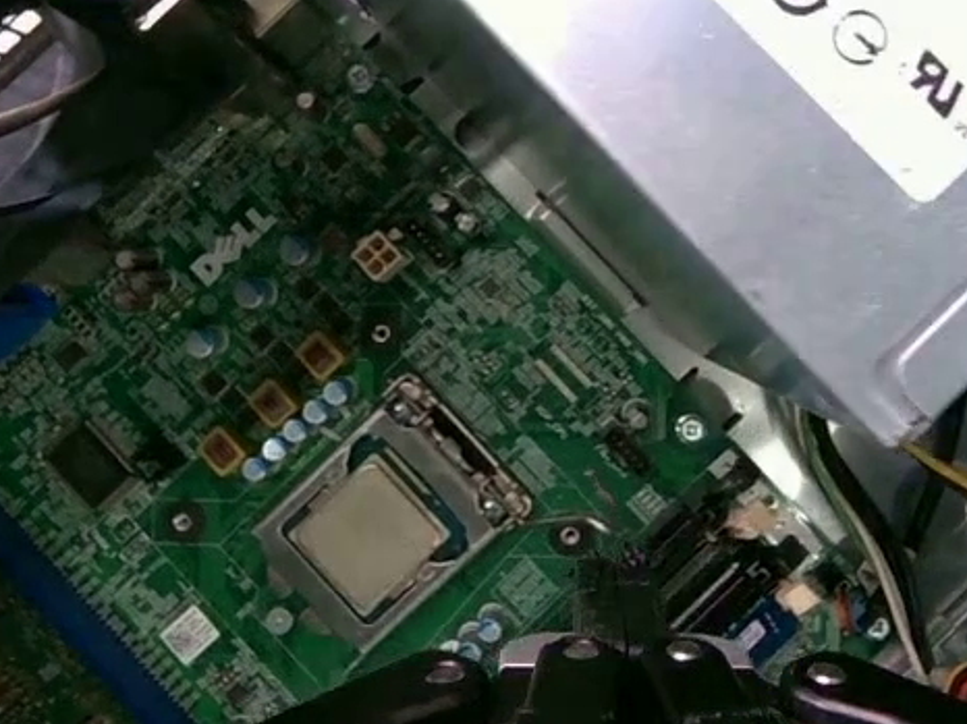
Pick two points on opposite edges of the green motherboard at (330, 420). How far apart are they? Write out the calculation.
Real span ~ 15.9 cm
Endpoints: (117, 631), (528, 227)
Span in pixels = sqrt((528 - 117)**2 + (631 - 227)**2) = 576 px
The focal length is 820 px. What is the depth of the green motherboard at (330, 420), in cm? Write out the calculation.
Depth = focal length * real span / span in pixels = 820 * 15.9 / 576 = 22.6 cm
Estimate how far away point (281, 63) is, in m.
0.217
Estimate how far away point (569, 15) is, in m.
0.085
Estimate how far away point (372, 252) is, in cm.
21.9
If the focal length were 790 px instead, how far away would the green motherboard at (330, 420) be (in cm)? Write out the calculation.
Depth = focal length * real span / span in pixels = 790 * 15.9 / 576 = 21.8 cm
